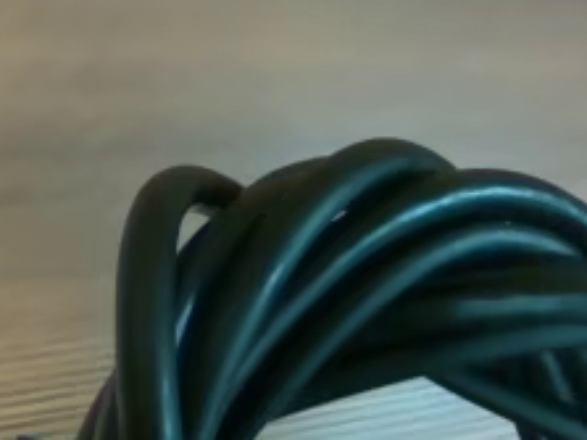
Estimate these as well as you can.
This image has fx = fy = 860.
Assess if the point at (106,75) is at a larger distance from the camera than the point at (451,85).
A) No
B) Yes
A
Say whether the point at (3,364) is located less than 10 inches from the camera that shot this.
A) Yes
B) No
A
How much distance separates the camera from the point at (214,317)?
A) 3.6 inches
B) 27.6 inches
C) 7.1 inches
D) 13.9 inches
A
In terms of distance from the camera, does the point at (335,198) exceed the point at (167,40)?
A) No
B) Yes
A
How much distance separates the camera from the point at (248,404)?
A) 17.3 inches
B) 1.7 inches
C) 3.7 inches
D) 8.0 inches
C
